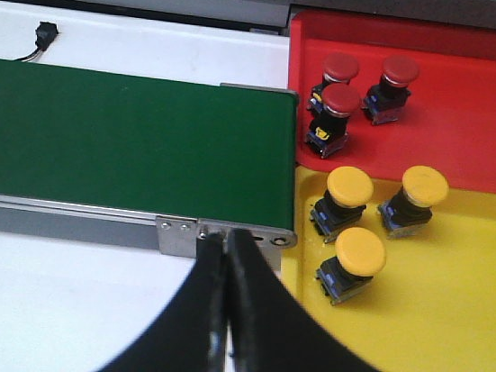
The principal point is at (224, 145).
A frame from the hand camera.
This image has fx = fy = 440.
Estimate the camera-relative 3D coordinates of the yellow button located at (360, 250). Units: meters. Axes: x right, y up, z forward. [0.101, -0.079, 0.333]
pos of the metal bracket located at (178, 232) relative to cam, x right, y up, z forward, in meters [-0.038, -0.072, 0.368]
